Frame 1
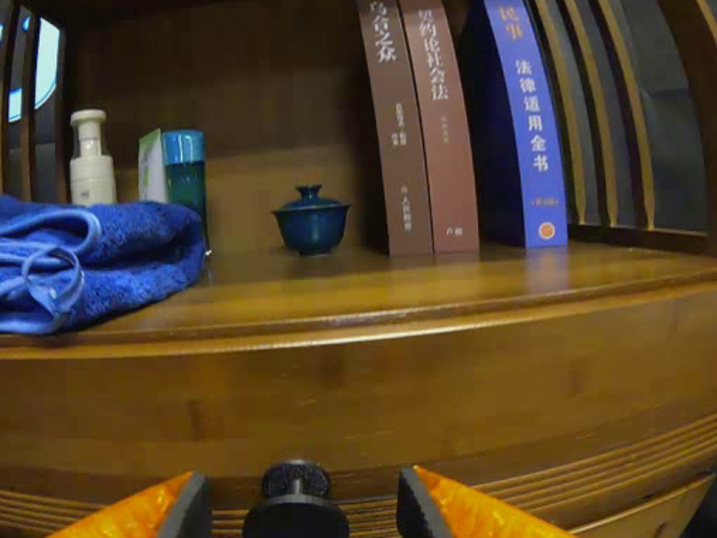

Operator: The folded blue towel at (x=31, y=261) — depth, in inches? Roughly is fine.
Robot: 6
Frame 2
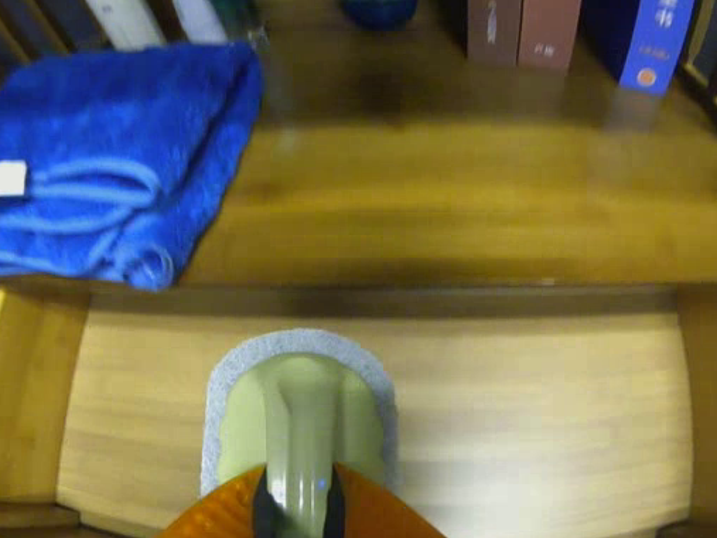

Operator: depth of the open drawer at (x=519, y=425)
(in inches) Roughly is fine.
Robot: 11
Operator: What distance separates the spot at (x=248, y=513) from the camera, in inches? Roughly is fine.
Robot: 4
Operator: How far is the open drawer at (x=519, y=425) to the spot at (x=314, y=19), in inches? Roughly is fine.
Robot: 16
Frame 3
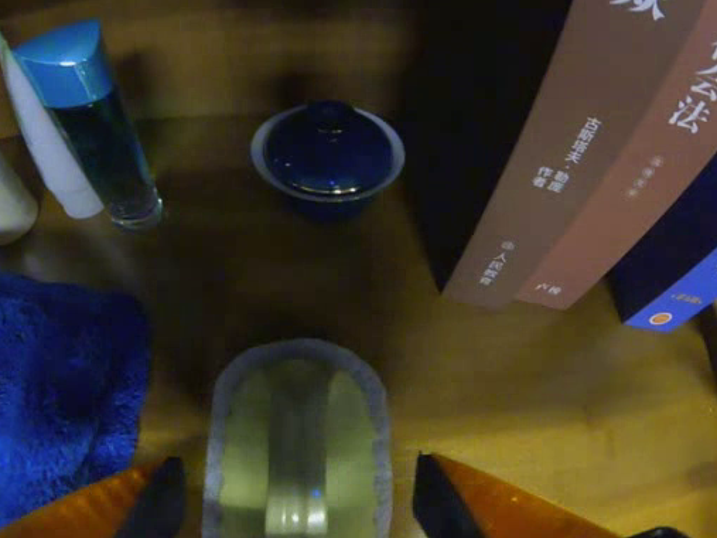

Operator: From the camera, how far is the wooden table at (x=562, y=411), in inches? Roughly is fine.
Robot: 8
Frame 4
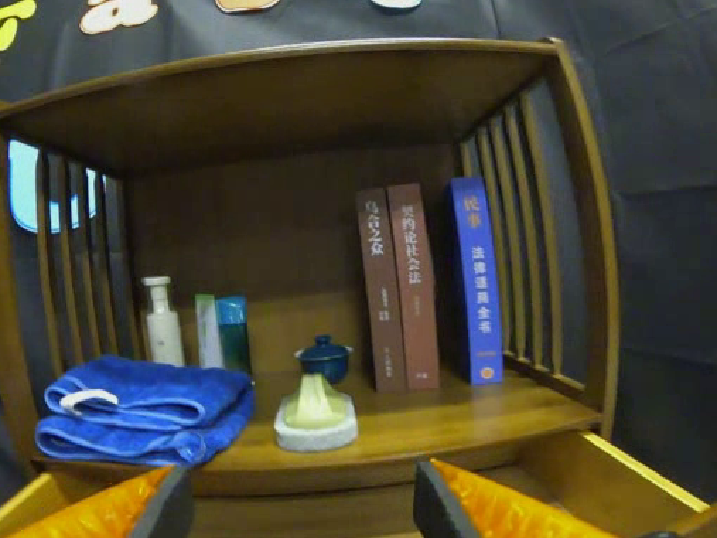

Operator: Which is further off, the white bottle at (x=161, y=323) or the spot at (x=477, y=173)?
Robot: spot at (x=477, y=173)
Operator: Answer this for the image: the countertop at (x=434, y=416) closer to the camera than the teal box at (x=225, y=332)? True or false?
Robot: True
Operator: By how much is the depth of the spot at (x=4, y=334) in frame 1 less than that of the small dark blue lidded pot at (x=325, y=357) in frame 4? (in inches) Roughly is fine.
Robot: 16
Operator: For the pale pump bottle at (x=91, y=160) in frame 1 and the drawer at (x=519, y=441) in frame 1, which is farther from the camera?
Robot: pale pump bottle
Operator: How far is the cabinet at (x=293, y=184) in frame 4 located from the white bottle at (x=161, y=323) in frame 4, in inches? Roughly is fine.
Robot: 12
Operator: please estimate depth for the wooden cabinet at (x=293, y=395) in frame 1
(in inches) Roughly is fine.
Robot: 6
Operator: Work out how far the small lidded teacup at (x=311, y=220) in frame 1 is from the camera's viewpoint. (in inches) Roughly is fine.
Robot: 16
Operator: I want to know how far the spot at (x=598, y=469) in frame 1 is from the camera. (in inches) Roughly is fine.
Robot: 7
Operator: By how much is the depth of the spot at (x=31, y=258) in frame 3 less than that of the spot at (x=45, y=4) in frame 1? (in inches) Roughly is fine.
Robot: 5
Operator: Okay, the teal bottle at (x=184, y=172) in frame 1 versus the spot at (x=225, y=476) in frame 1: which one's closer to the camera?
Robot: spot at (x=225, y=476) in frame 1
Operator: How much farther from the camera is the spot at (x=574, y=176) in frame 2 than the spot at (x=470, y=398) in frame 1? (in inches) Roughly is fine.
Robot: 3
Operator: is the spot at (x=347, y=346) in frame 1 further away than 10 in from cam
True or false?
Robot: False
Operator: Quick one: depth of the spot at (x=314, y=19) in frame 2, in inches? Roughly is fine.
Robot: 14
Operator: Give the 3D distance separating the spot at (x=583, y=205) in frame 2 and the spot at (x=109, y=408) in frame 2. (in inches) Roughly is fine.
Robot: 14
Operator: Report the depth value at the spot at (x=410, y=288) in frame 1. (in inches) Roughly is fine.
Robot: 9
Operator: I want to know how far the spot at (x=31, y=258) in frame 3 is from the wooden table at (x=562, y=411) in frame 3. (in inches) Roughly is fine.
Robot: 12
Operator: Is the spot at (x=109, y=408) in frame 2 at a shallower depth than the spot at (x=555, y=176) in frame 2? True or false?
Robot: False
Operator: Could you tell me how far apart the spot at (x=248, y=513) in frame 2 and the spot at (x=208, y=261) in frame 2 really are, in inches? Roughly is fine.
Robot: 6
